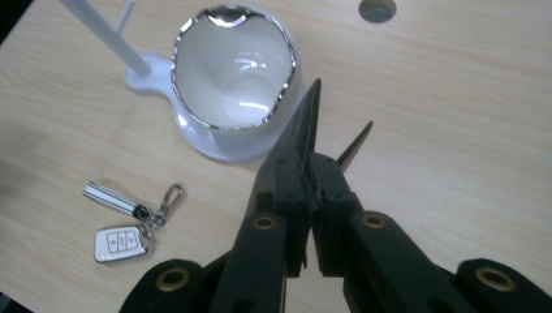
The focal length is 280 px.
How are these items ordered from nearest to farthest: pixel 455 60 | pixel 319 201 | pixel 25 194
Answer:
1. pixel 319 201
2. pixel 455 60
3. pixel 25 194

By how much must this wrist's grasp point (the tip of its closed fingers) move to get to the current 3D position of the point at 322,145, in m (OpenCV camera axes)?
(0.046, -0.019, 0.220)

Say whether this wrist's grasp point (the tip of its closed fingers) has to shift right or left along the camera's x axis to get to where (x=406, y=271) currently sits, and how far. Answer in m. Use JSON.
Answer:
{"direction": "right", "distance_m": 0.018}

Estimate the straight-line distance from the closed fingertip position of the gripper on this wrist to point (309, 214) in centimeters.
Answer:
2.9

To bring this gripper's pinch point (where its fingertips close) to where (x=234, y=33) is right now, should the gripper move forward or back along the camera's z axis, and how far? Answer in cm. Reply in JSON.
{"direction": "forward", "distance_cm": 16.9}

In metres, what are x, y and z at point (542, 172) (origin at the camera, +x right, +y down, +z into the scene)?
(0.273, 0.017, 0.288)

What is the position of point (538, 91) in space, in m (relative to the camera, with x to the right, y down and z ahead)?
(0.293, -0.072, 0.314)

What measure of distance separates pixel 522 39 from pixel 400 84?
154 millimetres

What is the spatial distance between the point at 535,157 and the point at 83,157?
0.53 meters

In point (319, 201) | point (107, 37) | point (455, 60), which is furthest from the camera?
point (455, 60)

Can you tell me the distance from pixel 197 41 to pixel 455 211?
31.6 cm

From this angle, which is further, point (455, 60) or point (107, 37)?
point (455, 60)

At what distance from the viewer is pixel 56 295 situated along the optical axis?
1.074 feet

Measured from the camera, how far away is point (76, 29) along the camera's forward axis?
1.456ft

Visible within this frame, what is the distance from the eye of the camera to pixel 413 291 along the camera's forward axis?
0.05 meters

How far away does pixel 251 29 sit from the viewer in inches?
10.80

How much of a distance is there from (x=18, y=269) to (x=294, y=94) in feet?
1.28

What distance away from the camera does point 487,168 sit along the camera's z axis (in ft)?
0.97

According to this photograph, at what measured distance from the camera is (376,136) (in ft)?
1.07

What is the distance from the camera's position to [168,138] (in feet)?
1.20

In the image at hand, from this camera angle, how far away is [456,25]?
35.4cm

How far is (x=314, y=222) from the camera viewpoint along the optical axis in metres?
0.09

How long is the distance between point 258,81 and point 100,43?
273 millimetres

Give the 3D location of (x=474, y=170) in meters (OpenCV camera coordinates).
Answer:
(0.211, 0.015, 0.298)

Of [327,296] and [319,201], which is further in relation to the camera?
[327,296]

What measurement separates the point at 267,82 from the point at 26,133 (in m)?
0.35

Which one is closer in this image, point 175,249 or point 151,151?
point 175,249
